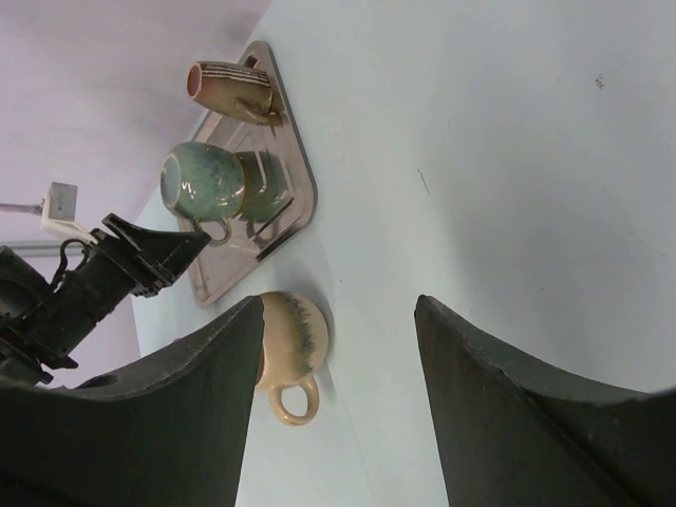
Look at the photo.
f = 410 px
Q1. Swinging the camera right or left: which one points it more at the green mug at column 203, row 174?
A1. Left.

Q2. Would the green mug mostly fit inside a crop of the image's left half?
A2. Yes.

